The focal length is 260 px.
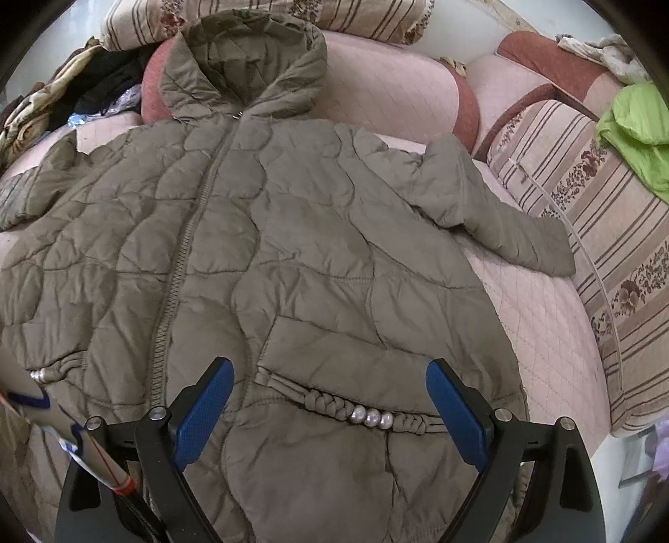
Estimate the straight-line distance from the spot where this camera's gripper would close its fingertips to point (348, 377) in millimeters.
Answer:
26

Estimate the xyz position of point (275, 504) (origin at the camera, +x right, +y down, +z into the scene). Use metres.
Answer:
(-0.029, 0.111, 0.093)

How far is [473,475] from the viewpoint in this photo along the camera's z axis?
0.117 meters

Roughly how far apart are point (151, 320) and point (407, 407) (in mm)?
177

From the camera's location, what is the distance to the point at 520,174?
447 millimetres

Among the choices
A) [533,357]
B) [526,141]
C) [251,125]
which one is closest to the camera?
[533,357]

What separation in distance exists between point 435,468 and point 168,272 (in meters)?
0.232

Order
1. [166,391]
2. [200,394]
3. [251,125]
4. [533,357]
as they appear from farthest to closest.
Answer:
1. [251,125]
2. [533,357]
3. [166,391]
4. [200,394]

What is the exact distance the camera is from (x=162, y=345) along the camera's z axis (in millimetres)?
134

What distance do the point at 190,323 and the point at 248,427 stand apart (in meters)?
0.075

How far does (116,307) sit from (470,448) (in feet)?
0.692

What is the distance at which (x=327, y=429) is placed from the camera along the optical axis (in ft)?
0.417

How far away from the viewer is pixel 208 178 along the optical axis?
23.8cm

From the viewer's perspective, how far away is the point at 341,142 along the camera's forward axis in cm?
33.7

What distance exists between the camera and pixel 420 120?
0.486m

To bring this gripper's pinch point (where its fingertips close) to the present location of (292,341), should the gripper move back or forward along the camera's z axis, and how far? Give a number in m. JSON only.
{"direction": "forward", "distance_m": 0.024}

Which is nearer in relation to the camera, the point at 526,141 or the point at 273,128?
the point at 273,128

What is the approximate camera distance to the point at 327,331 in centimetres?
16.3

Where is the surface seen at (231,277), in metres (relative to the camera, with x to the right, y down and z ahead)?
(-0.072, -0.007, 0.174)

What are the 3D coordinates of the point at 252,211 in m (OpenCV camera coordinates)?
(-0.072, -0.070, 0.219)

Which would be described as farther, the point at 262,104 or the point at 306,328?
the point at 262,104

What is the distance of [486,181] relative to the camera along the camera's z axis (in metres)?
0.508

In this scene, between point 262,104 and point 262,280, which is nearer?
point 262,280

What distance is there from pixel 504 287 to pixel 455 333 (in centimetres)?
16.8

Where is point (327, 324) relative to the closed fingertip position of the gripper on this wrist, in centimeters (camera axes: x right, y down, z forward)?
(-0.4, -1.2, 3.7)

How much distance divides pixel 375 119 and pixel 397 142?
2.98 inches

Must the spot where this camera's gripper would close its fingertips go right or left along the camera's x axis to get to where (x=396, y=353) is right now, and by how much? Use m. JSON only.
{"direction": "right", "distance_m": 0.042}
